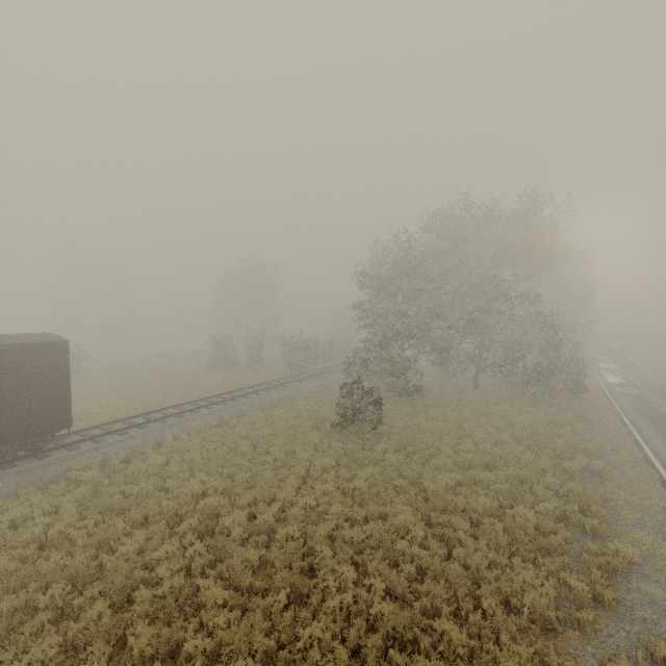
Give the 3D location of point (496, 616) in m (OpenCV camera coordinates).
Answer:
(3.42, 5.92, 6.95)

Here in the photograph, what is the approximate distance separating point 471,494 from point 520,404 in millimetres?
13564

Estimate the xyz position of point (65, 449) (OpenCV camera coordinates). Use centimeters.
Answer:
(-1164, 504, 1447)

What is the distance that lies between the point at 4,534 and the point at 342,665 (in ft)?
34.0

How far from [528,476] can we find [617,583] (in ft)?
14.8

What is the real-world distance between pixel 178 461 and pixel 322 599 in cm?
882

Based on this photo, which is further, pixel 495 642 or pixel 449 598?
pixel 449 598

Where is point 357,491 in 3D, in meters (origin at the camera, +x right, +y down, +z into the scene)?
(0.85, 5.54, 11.62)

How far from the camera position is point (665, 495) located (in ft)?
38.8

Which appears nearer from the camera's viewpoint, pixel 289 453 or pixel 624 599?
pixel 624 599

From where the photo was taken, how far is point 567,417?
20.7 meters

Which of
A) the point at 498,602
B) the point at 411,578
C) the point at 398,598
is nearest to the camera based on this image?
the point at 498,602

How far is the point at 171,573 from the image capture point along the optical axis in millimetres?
8117

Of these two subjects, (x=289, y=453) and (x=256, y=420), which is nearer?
(x=289, y=453)

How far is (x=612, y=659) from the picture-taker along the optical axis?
20.1ft

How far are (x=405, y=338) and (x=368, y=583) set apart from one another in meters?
15.8

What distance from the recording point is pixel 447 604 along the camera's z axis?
24.1ft

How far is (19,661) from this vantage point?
20.1ft

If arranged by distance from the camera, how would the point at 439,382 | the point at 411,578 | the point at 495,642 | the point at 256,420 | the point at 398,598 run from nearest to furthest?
the point at 495,642 → the point at 398,598 → the point at 411,578 → the point at 256,420 → the point at 439,382

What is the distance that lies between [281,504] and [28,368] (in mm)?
10850

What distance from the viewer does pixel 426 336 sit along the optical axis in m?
21.7
